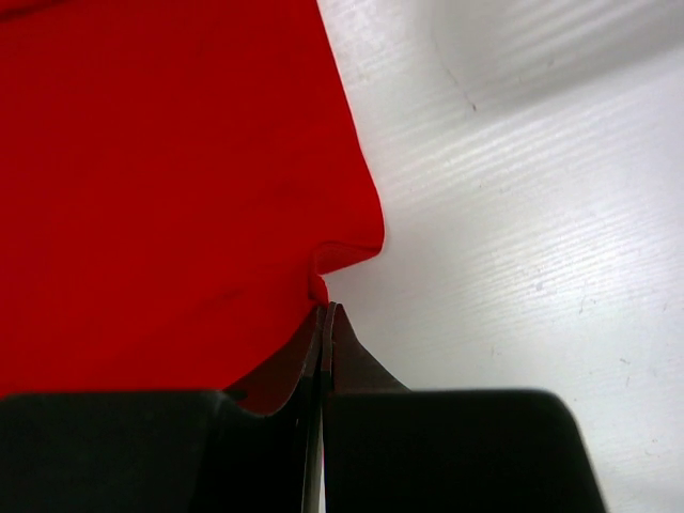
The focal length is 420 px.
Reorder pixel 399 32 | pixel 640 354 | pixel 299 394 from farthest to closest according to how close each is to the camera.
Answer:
1. pixel 640 354
2. pixel 399 32
3. pixel 299 394

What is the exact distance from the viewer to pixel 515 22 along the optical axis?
18.3cm

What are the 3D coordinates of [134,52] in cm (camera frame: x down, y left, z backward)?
(-10.3, 10.4, -20.8)

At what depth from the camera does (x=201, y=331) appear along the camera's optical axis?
0.847 feet

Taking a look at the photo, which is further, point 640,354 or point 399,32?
point 640,354

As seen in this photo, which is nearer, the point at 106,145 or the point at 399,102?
the point at 399,102

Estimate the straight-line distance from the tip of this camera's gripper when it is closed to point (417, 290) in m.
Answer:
0.09

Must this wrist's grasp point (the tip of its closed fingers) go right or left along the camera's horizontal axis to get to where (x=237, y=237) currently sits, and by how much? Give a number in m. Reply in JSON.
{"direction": "left", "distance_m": 0.053}

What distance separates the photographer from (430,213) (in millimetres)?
215

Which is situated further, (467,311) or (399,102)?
(467,311)

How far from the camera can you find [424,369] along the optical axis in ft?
0.80

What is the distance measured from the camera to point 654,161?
0.19 m

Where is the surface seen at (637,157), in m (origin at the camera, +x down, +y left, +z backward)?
(-0.047, -0.135, -0.192)

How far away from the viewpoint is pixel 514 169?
0.20m

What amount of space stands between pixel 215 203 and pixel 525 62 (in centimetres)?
16.7

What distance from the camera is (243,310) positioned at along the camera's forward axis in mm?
249

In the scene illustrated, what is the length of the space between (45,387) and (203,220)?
181 mm

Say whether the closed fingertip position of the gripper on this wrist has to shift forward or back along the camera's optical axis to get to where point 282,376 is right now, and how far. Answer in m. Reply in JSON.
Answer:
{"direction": "back", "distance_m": 0.065}

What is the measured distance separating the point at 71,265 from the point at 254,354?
0.12m

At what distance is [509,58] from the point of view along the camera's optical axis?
0.615ft

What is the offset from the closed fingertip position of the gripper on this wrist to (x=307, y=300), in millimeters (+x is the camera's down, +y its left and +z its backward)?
(4, 16, -94)

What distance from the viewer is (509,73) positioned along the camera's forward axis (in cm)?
18.9

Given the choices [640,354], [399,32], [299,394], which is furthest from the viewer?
[640,354]

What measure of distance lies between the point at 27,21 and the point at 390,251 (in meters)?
0.22

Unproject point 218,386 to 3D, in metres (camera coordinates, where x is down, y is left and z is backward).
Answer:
(0.081, 0.080, -0.268)

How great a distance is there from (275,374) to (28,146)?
23.5 cm

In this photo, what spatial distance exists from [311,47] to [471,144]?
89mm
